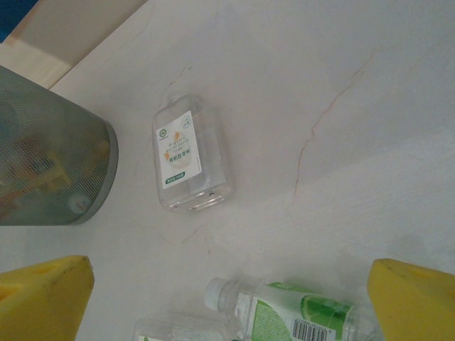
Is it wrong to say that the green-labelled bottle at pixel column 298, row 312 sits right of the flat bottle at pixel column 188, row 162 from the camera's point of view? no
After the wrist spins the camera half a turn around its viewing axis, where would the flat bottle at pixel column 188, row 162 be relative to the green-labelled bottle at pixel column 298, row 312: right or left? right
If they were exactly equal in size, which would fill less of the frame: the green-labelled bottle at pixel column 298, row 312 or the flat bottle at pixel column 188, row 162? the flat bottle
